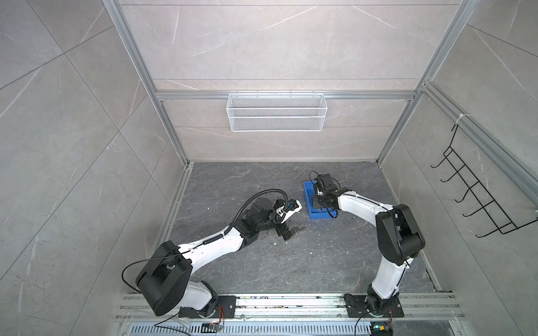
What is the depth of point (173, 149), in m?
1.154
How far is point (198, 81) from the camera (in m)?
0.908
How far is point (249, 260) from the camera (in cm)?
86.2
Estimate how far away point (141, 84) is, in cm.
87.0
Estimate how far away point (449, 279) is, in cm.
79.3
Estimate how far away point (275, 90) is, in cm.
93.0
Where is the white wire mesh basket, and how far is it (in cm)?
(290, 115), 90.1 cm
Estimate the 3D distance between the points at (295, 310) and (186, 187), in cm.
79.7
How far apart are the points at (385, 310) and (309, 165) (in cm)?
76.3
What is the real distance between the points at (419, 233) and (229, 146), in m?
0.974
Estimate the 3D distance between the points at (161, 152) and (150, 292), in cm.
77.1
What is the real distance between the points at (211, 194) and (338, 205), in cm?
67.3
